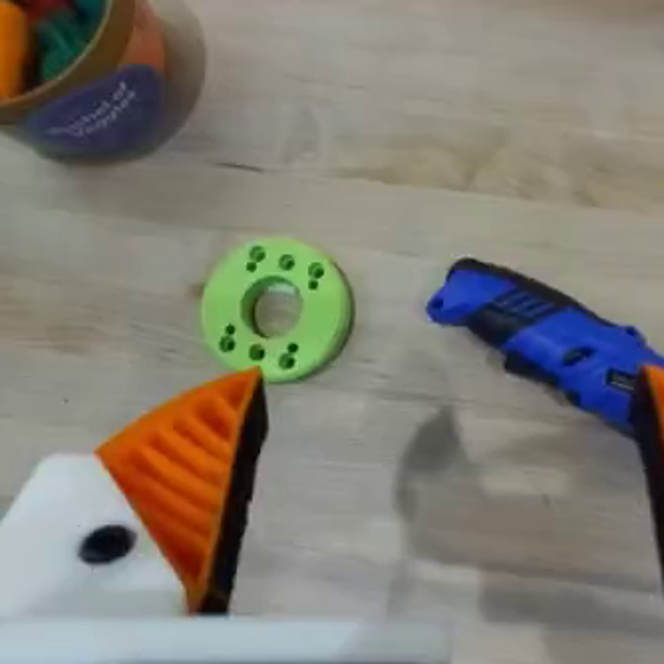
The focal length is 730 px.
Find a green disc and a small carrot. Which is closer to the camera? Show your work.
Green disc: pixel (275, 261), depth ≈ 44.0 cm
Small carrot: pixel (0, 28), depth ≈ 39.9 cm
Depths: 39.9 < 44.0
Closer: small carrot
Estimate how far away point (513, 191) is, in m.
0.458
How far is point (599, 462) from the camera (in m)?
0.429
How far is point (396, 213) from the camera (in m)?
0.462
